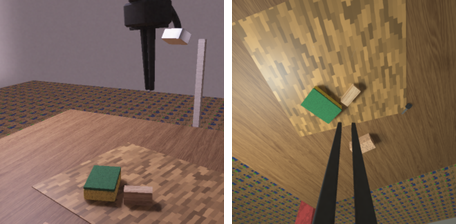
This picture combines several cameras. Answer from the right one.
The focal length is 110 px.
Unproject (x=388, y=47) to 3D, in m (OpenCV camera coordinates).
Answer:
(0.113, -0.164, 0.273)

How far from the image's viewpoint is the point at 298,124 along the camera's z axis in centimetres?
37.7

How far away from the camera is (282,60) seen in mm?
283

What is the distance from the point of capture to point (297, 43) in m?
0.266

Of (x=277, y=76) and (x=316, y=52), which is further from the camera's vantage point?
(x=277, y=76)

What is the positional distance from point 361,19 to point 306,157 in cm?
50.3

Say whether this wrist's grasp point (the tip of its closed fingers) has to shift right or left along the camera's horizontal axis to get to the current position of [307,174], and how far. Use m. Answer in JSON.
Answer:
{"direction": "left", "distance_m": 0.175}

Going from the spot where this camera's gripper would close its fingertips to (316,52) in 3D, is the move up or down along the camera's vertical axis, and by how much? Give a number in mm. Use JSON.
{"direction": "up", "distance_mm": 167}

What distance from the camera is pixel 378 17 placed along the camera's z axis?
0.246 m

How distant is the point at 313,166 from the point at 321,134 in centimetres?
18.6

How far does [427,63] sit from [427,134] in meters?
0.266

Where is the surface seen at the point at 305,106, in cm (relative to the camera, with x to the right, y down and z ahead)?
(-11.1, -1.5, 31.3)

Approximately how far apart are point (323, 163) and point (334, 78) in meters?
0.375

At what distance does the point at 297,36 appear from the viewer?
25.9 cm

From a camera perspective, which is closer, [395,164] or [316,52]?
[316,52]

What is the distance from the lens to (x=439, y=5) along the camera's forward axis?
23.9 centimetres

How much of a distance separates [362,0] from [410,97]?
280 millimetres

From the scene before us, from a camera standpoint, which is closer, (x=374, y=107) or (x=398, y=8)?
(x=398, y=8)

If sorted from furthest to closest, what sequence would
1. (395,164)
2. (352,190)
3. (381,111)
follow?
1. (352,190)
2. (395,164)
3. (381,111)

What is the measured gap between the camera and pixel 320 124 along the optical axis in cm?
37.8

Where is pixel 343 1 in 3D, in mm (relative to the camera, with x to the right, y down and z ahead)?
(-1, -239, 232)

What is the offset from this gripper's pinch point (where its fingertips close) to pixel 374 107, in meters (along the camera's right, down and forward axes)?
(0.098, -0.029, 0.245)

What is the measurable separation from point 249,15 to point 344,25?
214 mm

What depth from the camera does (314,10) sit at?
9.37 inches

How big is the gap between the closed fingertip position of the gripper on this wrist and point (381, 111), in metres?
0.281

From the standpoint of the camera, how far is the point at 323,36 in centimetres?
26.0

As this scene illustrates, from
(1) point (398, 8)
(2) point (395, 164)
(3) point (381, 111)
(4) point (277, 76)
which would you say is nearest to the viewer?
(1) point (398, 8)
